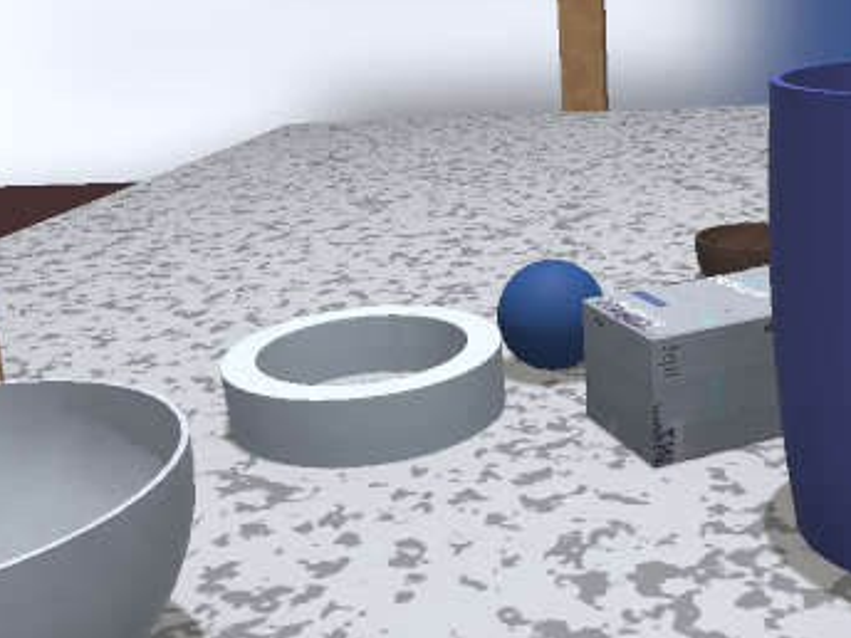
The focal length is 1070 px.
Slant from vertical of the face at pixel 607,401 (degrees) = 0
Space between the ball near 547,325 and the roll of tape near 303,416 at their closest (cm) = 0.5
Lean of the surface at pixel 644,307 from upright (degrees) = 90
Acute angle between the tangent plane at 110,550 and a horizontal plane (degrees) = 87
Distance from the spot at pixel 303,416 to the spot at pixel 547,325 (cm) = 10.0
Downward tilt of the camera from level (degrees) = 17
